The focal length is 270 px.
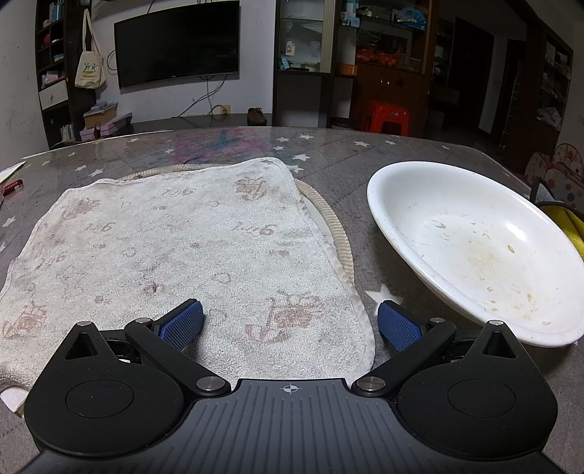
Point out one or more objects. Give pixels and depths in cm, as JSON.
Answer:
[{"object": "stained white towel", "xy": [175, 248], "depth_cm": 19.6}, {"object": "wide white bowl", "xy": [475, 248], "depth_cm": 20.2}, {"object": "round woven mat", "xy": [336, 233], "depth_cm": 21.7}]

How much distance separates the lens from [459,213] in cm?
24.4

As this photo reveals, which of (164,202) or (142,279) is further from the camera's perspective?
(164,202)

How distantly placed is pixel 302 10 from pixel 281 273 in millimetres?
1979

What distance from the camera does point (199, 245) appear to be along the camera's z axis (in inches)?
7.88

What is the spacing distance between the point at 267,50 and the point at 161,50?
83.0 cm

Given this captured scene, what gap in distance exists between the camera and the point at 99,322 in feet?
0.45

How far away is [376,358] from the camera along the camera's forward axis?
0.13m

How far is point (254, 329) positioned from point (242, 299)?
0.02m

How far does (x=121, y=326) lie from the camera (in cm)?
13.7

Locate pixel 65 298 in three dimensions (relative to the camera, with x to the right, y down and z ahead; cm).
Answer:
(-16.4, 4.3, 14.5)

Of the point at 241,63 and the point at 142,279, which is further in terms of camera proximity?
the point at 241,63

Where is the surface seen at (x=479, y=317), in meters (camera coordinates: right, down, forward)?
(0.089, 0.036, 0.103)

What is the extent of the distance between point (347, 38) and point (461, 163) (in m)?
1.82

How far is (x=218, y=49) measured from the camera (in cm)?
162.6

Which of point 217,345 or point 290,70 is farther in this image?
point 290,70

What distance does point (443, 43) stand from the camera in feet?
9.49

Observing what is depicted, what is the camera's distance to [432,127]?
331.8 cm
